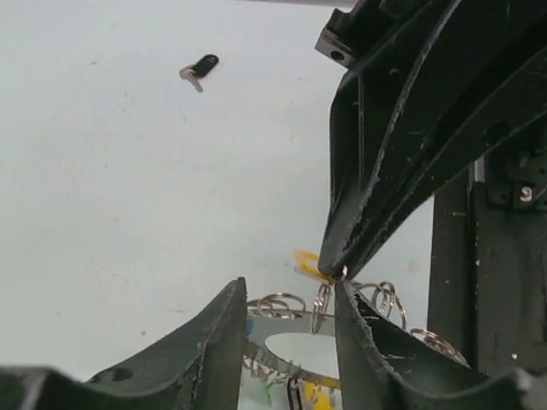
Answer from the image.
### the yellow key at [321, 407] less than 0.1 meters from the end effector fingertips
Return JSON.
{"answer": false}

